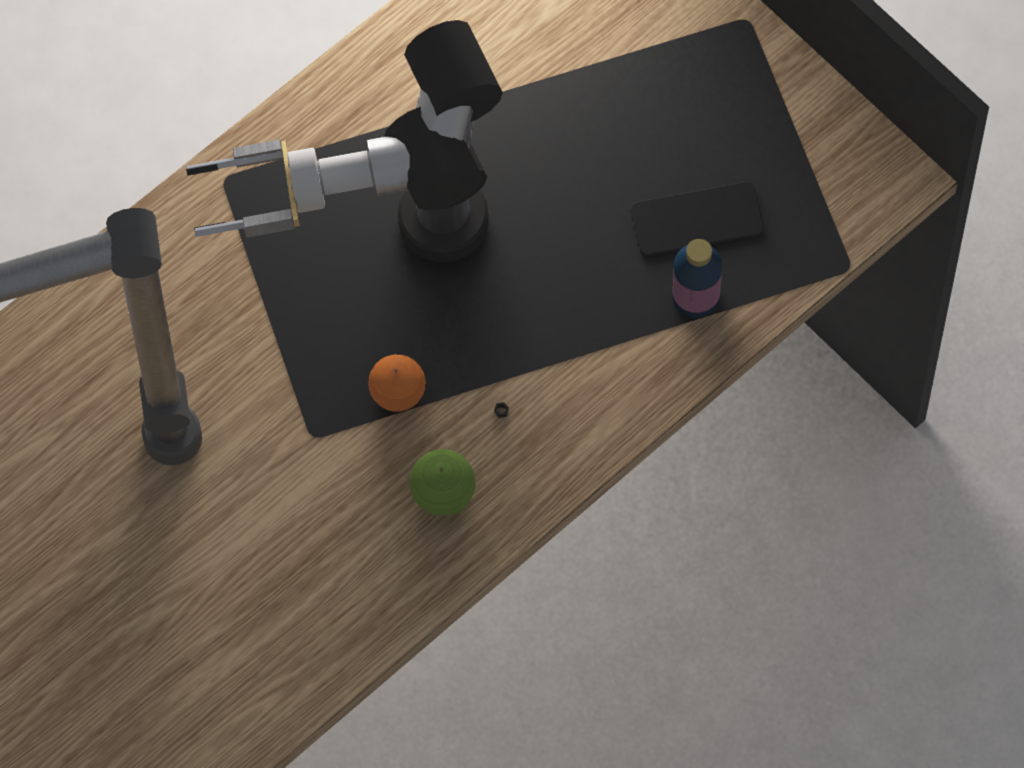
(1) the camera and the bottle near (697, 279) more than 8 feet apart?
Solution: yes
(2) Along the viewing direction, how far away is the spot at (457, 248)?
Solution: 16.1 feet
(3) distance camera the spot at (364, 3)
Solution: 19.5 feet
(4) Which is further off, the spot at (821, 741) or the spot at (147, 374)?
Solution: the spot at (821, 741)
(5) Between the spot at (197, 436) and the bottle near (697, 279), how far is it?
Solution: 2.0 feet
